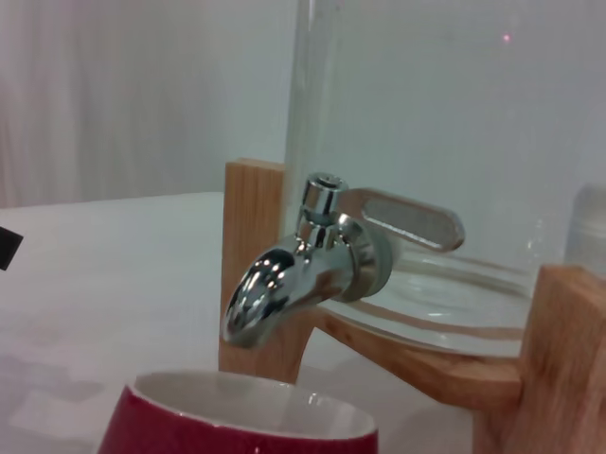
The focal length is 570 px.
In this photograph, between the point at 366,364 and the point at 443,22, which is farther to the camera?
the point at 366,364

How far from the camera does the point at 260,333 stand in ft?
0.599

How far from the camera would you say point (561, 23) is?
20.2 cm

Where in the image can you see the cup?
(237, 426)

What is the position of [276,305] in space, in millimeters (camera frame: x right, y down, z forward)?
(-11, 25, 185)

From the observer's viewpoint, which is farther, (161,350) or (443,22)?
(161,350)

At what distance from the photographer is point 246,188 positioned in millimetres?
282

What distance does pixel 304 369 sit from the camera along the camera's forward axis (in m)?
0.385

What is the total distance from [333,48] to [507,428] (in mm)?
149

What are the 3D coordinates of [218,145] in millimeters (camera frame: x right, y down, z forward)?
(-115, -107, 725)

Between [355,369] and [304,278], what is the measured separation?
0.218 m

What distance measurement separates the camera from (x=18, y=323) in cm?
40.9

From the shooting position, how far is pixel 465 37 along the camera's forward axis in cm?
19.5

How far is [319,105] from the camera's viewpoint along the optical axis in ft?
0.700

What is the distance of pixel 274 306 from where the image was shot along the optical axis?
184 mm

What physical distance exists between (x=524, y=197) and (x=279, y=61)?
1.412ft

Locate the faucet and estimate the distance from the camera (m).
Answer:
[303,269], 0.190 m

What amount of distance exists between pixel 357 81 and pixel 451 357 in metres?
0.104

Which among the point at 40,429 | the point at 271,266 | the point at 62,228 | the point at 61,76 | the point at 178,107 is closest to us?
the point at 271,266
